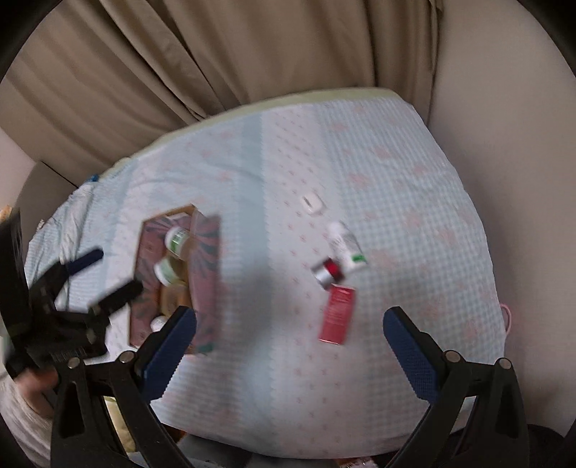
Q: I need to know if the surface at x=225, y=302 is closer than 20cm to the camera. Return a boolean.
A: false
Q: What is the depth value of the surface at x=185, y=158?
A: 66.2cm
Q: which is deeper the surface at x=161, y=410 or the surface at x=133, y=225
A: the surface at x=133, y=225
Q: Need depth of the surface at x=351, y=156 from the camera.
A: 50.7cm
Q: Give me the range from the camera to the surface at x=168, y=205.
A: 59.4cm
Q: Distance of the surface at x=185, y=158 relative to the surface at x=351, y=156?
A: 53.9cm
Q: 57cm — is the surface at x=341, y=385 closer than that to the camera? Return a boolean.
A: true
